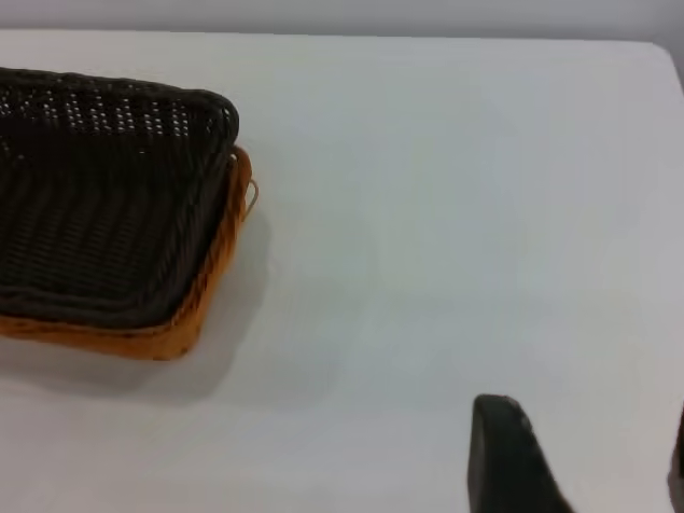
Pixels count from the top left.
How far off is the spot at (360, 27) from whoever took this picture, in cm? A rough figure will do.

79 centimeters

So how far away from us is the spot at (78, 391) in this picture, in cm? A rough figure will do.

53 centimeters

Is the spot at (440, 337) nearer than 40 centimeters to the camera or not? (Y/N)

N

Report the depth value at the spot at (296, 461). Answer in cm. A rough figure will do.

50 centimeters

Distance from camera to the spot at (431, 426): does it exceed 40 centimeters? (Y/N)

Y

